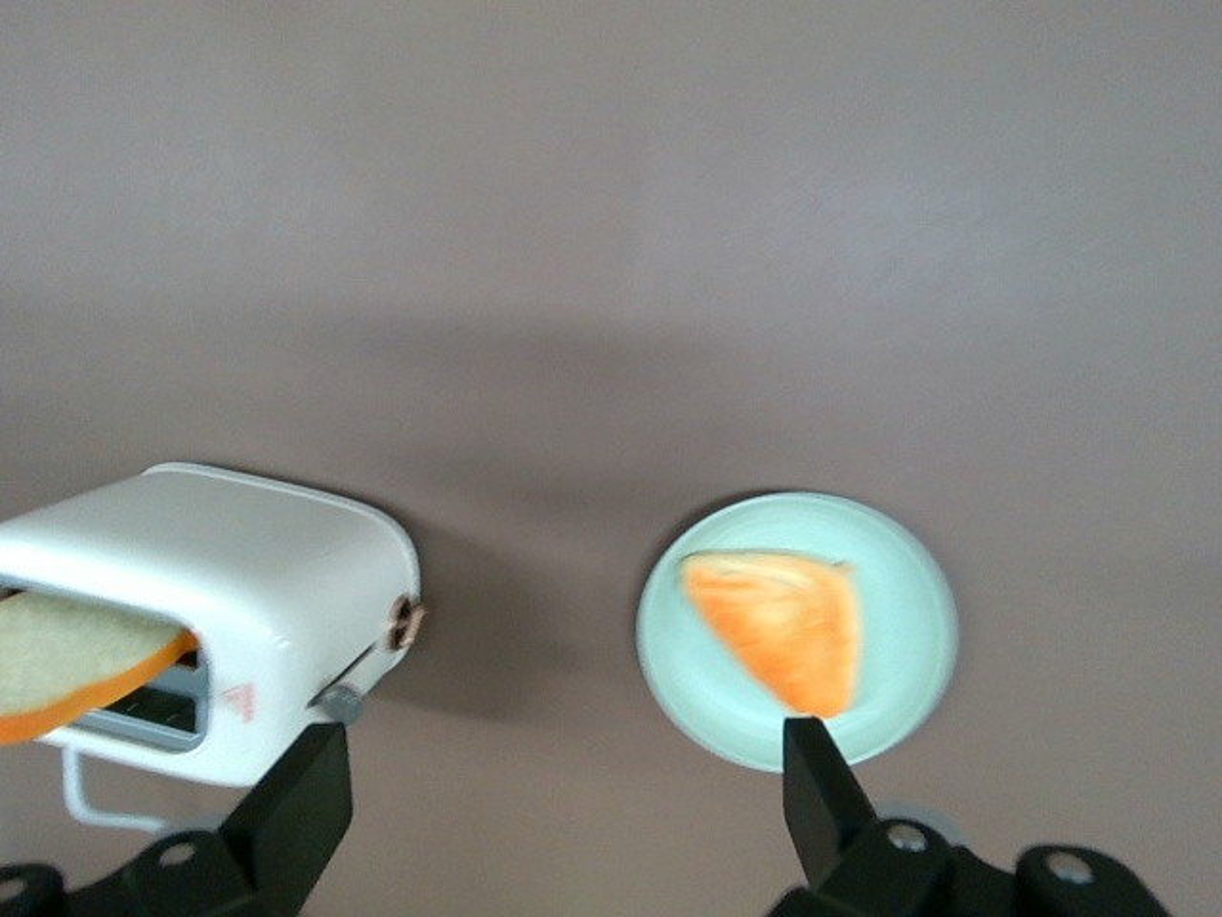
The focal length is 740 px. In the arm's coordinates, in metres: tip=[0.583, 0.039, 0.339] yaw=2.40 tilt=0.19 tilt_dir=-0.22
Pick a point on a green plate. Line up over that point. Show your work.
Green plate: pixel (707, 692)
Where the gripper would land: (693, 424)
Gap right in the image ≈ 0.011 m
Gap up in the image ≈ -0.189 m
Image right, in the arm's axes = (cos(yaw), sin(yaw)) = (cos(2.40), sin(2.40)) = (-0.737, 0.675)
Image up, in the arm's axes = (-sin(yaw), cos(yaw)) = (-0.675, -0.737)
Move = gap right × image right + gap up × image up = 0.011 × (-0.737, 0.675) + (-0.189) × (-0.675, -0.737) = (0.119, 0.147) m
New position = tip + move = (0.583, 0.039) + (0.119, 0.147) = (0.702, 0.186) m
Length of the move = √(0.119² + 0.147²) = 0.189 m
Lined up already (within 0.02 m)? 0.189 ≥ 0.02, so no
